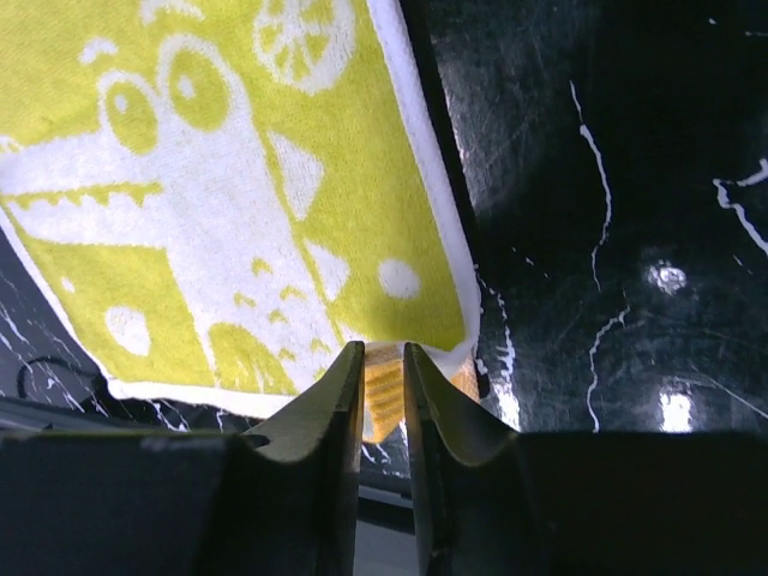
> Is the separation between the towel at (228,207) and the tool tip below 0.1 m? (Y/N)
Y
